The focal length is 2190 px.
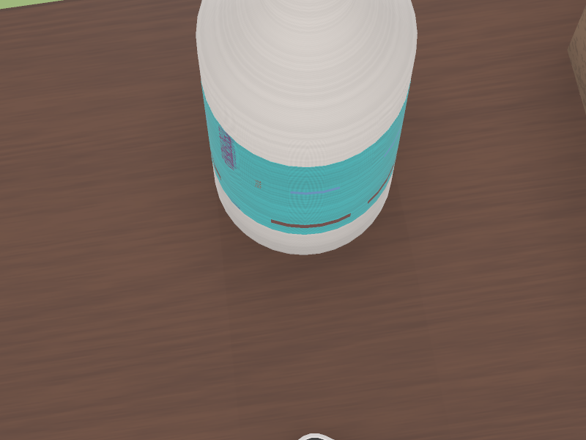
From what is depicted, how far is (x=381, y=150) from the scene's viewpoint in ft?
2.633

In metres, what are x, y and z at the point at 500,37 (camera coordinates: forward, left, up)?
(0.944, -0.090, 0.079)

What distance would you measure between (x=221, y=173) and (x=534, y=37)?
0.168m

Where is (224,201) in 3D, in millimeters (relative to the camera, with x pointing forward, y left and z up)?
(909, 28, 8)

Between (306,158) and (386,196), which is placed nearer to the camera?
(306,158)

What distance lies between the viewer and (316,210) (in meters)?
0.842

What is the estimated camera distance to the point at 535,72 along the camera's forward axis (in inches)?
37.03

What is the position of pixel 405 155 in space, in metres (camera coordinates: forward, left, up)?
(0.932, -0.048, 0.027)

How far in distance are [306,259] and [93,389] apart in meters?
0.105

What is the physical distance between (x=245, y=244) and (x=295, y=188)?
12.0cm

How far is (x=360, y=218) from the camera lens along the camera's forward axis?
0.892 metres

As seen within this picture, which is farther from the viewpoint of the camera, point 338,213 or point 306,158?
point 338,213

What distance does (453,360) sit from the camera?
2.994ft

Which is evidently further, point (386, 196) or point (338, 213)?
point (386, 196)

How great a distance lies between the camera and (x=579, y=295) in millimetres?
919

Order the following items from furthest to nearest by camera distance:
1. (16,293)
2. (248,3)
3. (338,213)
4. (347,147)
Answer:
1. (16,293)
2. (338,213)
3. (347,147)
4. (248,3)

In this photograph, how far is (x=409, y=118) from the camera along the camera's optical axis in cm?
93.6

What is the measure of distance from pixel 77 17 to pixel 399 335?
7.71 inches

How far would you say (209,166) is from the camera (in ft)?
3.054

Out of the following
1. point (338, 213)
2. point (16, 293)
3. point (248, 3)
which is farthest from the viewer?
point (16, 293)

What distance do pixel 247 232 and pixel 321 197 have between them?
3.93 inches

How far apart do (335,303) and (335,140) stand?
0.601 ft

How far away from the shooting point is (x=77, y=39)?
0.943 m
